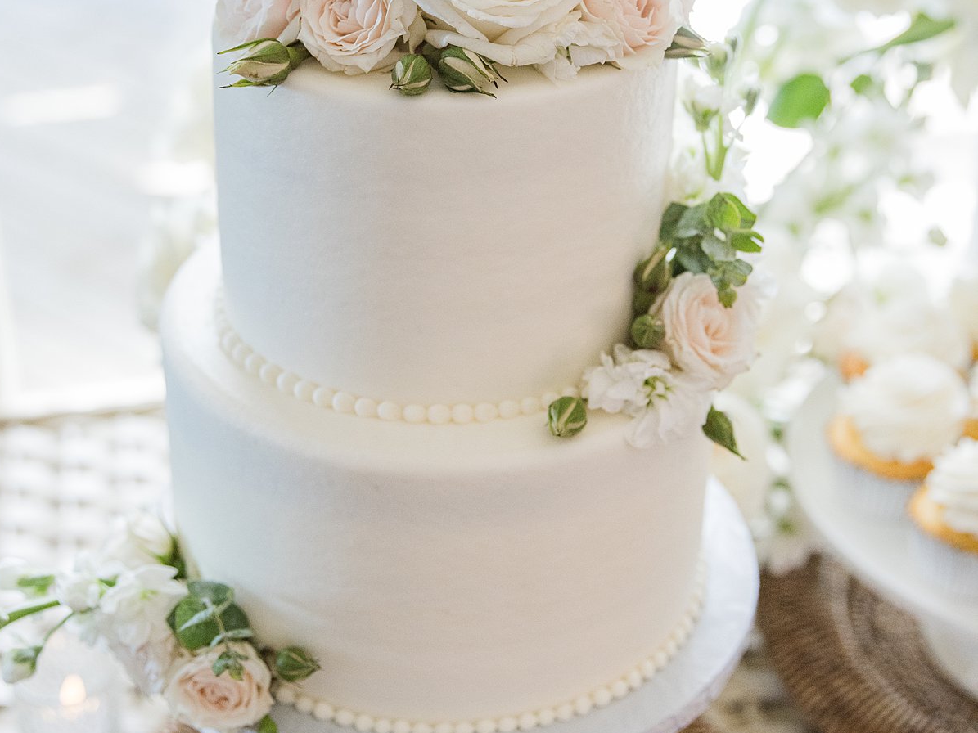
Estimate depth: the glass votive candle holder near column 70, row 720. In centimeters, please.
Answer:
Maybe 91.3 centimeters.
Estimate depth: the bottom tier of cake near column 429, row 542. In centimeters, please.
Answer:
Maybe 70.3 centimeters.
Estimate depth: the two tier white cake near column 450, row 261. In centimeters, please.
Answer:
Maybe 68.3 centimeters.
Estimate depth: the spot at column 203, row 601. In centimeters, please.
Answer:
Maybe 73.9 centimeters.
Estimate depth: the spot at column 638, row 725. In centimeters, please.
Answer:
Maybe 74.0 centimeters.
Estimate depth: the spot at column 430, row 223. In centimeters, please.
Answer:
Maybe 67.7 centimeters.
